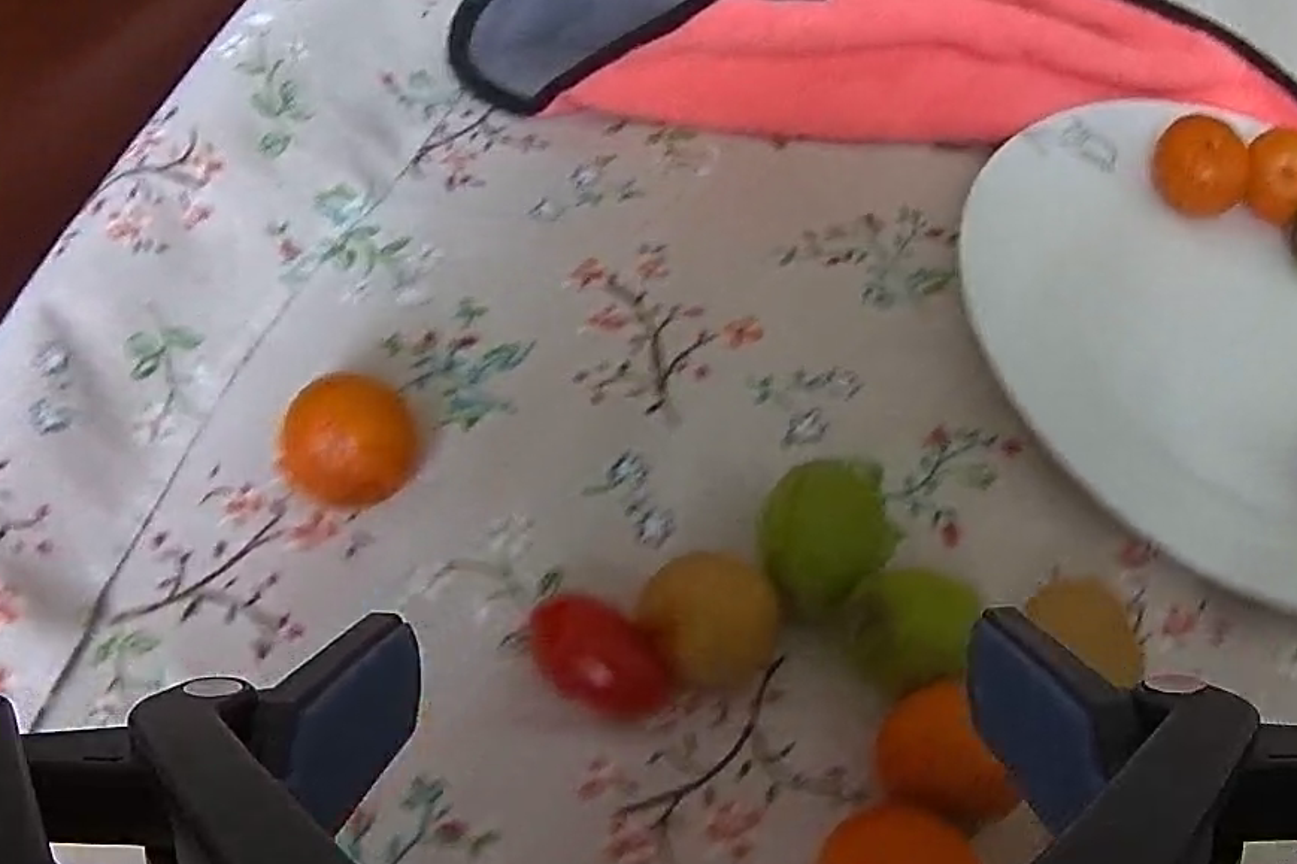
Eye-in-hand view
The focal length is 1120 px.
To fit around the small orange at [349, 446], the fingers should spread 3.2 centimeters.
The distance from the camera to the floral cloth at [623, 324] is 29.5 centimeters.
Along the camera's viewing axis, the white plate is 29.7 centimeters out.
